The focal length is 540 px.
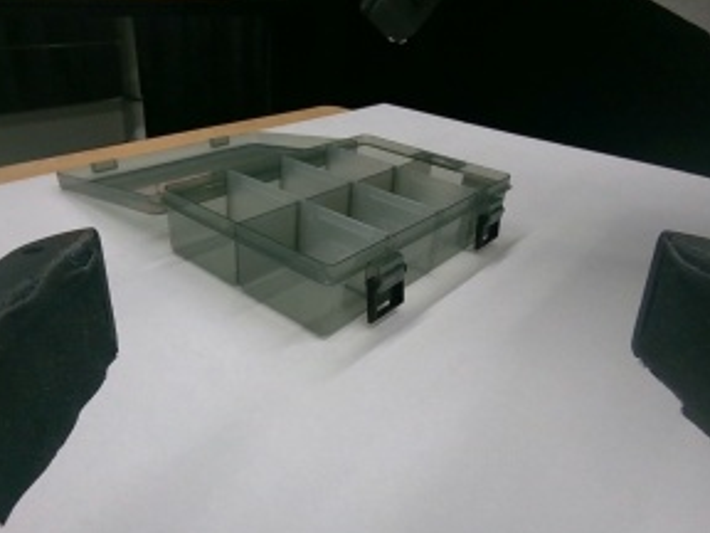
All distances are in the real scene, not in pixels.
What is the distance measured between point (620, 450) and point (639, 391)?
0.148 ft

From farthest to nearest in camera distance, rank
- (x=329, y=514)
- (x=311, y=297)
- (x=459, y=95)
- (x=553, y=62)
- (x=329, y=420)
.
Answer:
(x=459, y=95) > (x=553, y=62) > (x=311, y=297) > (x=329, y=420) > (x=329, y=514)

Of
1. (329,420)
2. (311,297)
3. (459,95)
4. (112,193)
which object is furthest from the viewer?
(459,95)

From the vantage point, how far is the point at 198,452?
0.628ft

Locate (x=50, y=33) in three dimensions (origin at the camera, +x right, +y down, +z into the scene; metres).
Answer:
(-0.874, -0.669, 1.496)

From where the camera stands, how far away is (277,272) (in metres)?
0.272

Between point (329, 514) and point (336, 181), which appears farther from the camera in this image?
point (336, 181)

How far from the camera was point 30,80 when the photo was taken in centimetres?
150.3

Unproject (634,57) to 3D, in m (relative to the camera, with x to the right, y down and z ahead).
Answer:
(0.356, -0.266, 0.694)

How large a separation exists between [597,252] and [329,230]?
0.660 ft

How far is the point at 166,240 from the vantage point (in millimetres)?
337

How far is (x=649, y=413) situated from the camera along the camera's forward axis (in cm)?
23.3

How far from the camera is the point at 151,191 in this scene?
0.384 m

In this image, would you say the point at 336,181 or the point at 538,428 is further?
the point at 336,181

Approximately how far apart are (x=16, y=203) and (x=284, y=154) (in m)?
0.192

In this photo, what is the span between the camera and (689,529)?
183 millimetres

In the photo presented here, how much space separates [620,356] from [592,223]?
18.5cm

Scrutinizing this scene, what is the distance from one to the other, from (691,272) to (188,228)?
265 mm

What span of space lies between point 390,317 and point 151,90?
1.791 m

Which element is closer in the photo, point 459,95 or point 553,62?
point 553,62

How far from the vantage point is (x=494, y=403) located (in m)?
0.230

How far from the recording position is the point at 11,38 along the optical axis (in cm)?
143.0

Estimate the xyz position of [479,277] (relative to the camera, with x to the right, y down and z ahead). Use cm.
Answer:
(7.6, 0.7, 33.1)
